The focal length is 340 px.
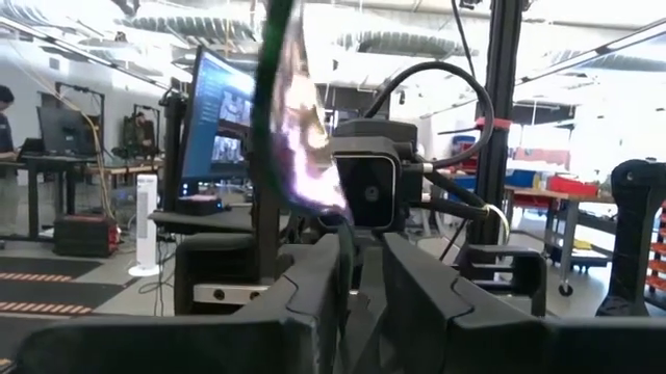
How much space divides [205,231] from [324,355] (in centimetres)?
110.9

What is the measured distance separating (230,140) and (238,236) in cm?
115.3

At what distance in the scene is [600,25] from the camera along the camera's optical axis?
3.667 metres

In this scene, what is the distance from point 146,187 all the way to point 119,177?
144.6 cm

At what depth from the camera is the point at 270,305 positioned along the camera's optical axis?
0.061 meters

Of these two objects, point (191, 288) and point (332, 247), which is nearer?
point (332, 247)

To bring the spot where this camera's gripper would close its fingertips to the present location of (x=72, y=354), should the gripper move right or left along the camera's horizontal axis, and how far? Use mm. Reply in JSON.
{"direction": "left", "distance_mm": 38}

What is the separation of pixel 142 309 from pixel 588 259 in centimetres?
403.0

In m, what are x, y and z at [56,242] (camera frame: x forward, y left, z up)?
(3.431, 2.873, -0.538)

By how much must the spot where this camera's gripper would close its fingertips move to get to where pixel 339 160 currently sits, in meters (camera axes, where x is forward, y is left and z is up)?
(0.079, 0.008, 0.036)

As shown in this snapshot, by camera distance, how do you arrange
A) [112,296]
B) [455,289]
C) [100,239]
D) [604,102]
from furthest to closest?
[604,102] > [100,239] > [112,296] > [455,289]

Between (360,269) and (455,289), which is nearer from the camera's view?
(455,289)

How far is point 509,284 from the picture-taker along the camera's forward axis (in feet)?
0.561

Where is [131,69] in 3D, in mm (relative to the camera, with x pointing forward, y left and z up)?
(4559, 2788, 1658)

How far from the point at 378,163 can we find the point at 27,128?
4.884 m

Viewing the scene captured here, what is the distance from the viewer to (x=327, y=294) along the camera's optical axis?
2.68 inches

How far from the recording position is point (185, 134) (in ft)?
3.451

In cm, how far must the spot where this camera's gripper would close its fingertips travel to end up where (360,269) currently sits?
4.8

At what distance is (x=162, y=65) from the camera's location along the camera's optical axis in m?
4.602

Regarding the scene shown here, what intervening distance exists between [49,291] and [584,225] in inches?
191.40

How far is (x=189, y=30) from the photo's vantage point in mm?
4386

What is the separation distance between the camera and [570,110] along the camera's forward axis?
4.229 metres

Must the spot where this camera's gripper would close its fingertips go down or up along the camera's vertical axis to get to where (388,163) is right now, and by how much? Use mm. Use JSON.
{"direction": "up", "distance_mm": 34}

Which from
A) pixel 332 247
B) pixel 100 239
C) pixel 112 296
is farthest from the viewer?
pixel 100 239

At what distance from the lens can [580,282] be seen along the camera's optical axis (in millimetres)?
3422

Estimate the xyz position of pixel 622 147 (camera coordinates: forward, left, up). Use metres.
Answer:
(3.639, -3.130, 0.475)

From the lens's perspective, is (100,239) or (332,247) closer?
(332,247)
